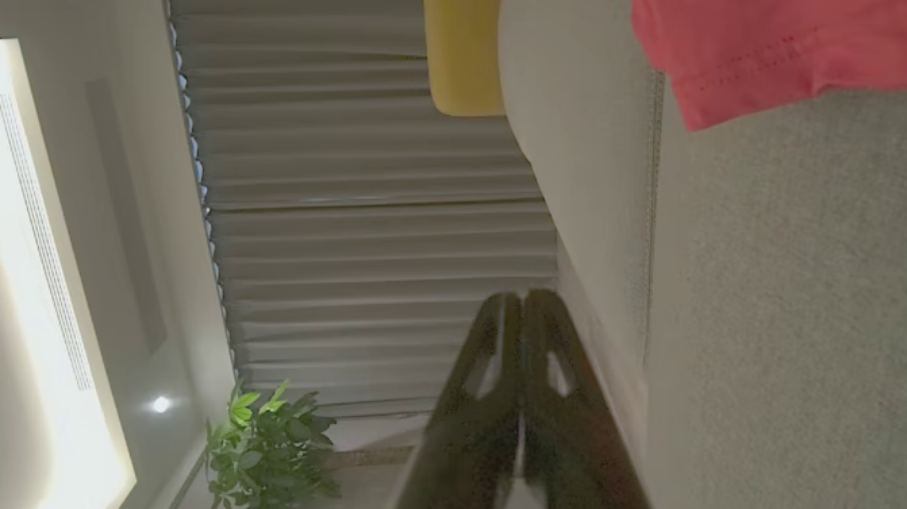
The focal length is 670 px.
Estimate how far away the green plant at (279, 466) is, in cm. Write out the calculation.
Physical size ≈ 55.6 cm
Opposite edges: (211, 470), (322, 464)
Size in pixels = √((322 − 211)² + (470 − 464)²) = 111 px
Depth = focal length × physical size ÷ size in pixels = 670 × 55.6 ÷ 111 = 335.6 cm
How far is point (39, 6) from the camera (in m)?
2.884
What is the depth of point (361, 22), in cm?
352.2
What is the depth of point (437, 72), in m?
2.809
